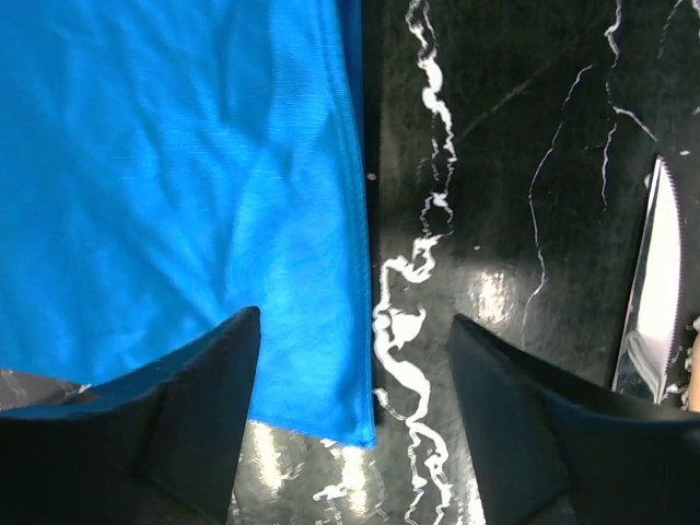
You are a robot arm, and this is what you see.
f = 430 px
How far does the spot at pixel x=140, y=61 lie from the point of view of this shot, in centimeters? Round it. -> about 18 cm
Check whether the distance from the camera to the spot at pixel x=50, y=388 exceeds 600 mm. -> no
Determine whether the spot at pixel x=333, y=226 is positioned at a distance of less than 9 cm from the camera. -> no
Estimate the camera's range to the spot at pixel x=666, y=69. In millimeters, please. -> about 129 mm
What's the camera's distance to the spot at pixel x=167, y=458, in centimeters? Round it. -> about 8 cm
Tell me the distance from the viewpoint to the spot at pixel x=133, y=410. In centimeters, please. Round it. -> about 7 cm
